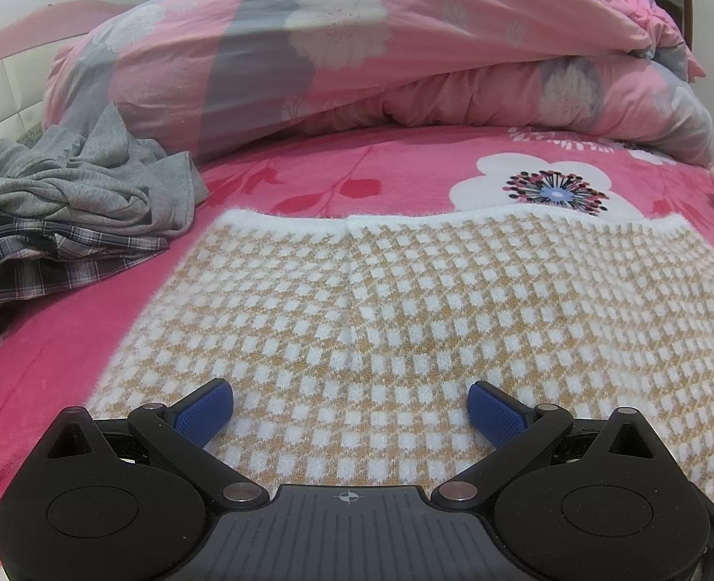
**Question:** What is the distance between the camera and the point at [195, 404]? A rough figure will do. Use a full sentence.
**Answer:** Looking through the camera, the point at [195, 404] is about 10 centimeters away.

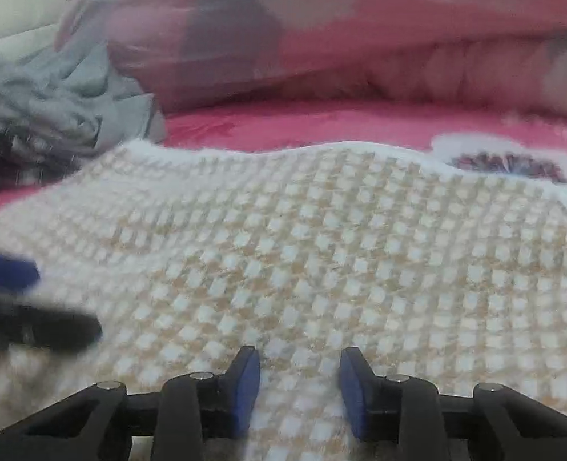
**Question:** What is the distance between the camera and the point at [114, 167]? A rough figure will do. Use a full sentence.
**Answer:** Looking through the camera, the point at [114, 167] is about 33 centimeters away.

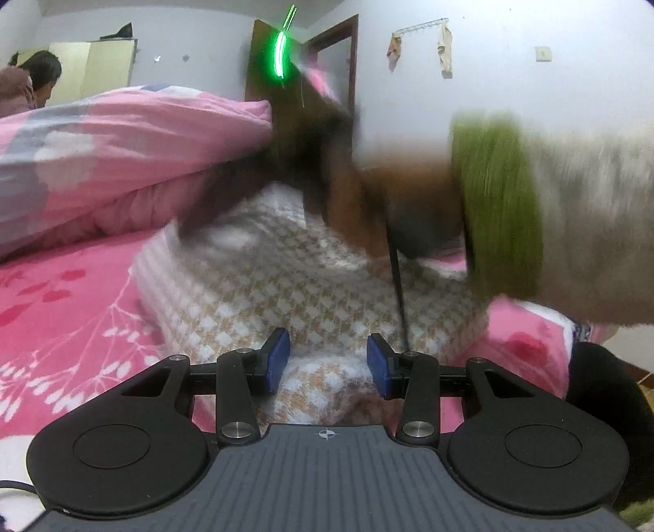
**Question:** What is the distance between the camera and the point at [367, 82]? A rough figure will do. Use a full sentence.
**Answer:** Looking through the camera, the point at [367, 82] is about 177 centimeters away.

